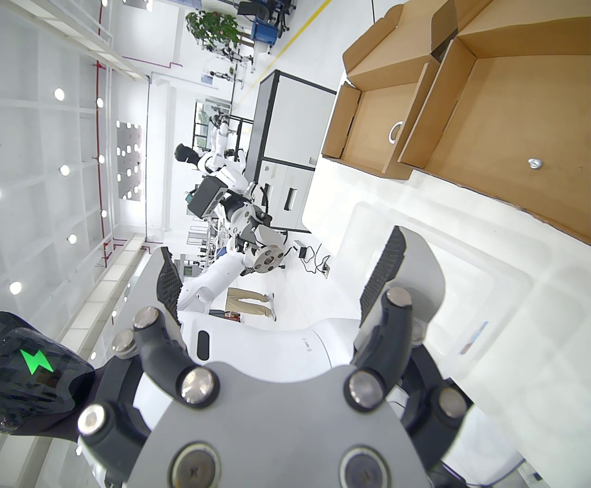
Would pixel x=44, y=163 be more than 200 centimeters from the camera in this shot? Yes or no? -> yes
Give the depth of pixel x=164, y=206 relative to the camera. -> ~546 centimeters
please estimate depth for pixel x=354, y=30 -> ~189 centimeters
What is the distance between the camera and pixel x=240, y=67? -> ~463 centimeters
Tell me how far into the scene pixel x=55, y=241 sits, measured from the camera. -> ~388 centimeters
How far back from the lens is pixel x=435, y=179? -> ~41 centimeters
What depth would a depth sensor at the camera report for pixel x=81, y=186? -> ~436 centimeters
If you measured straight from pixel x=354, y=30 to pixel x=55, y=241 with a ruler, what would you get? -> ~556 centimeters
